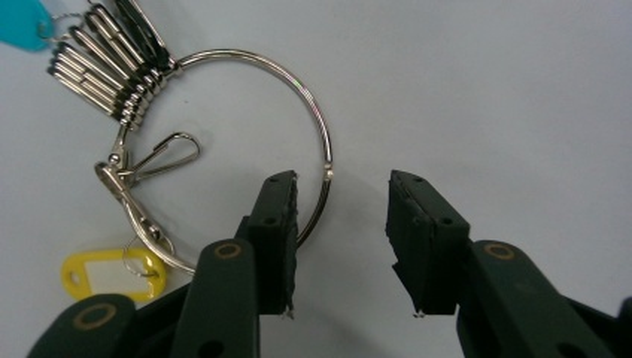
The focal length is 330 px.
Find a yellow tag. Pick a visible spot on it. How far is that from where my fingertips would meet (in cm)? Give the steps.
Where the fingertips would meet: pixel (341, 197), depth ≈ 11.2 cm
Yellow tag: pixel (105, 272), depth ≈ 13.1 cm
Ahead = object depth - fingertip depth = 13.1 - 11.2 = 1.9 cm
Right of the fingertips ≈ -9.4 cm
Down from the fingertips ≈ 3.1 cm
Straight-line distance = √(ahead² + right² + down²) = √(1.9² + (-9.4)² + 3.1²) = 10.1 cm
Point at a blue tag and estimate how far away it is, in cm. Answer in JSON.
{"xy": [18, 26], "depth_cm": 12.7}
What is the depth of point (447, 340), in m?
0.134
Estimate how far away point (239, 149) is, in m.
0.133
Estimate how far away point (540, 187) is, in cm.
13.0
